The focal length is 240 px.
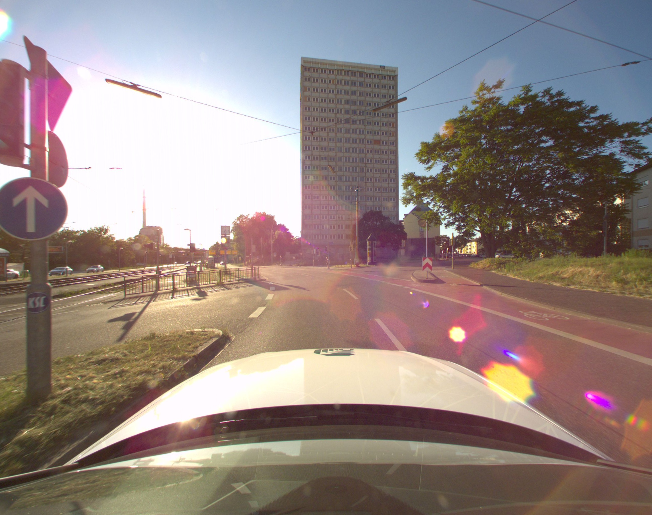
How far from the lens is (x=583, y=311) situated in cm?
571

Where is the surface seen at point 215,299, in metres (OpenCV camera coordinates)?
(-4.63, 1.74, 9.78)

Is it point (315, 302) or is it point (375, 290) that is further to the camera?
point (375, 290)

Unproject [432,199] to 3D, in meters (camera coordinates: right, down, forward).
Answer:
(12.11, -6.62, 28.96)

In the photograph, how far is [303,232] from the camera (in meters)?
66.6

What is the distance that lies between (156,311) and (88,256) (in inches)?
3530

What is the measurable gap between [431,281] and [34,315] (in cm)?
1608

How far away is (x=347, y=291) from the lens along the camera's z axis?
426 inches

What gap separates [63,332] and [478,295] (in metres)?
11.9

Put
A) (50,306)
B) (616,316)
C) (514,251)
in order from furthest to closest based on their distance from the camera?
(514,251) > (50,306) > (616,316)

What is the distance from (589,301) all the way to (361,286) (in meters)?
8.05

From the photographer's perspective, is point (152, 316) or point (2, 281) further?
point (2, 281)

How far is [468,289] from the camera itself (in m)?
9.97

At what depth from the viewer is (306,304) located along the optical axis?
8.17 metres

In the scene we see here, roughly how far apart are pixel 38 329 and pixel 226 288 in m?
7.62

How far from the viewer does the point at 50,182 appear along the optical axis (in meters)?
2.43

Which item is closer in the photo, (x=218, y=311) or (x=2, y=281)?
(x=218, y=311)

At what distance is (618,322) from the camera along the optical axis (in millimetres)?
4936

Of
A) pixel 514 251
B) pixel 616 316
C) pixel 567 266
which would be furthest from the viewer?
pixel 514 251

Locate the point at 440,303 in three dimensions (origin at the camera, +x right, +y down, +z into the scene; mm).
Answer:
(3429, 1458, 7638)

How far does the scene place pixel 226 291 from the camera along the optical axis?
12.5 m

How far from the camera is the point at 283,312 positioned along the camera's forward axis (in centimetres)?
702

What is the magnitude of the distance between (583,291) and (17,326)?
56.2 ft
